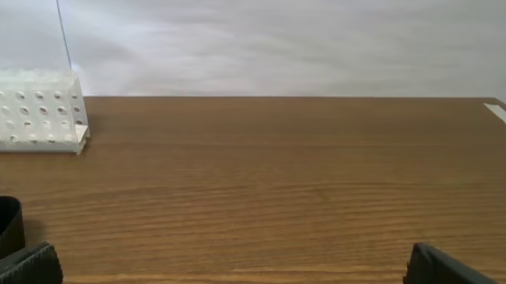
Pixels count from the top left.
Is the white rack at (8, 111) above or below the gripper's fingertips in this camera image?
The white rack at (8, 111) appears above the gripper's fingertips in the camera image.
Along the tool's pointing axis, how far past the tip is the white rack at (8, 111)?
0.299 metres in the pointing direction.
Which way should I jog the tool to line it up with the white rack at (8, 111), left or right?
I'd say left.
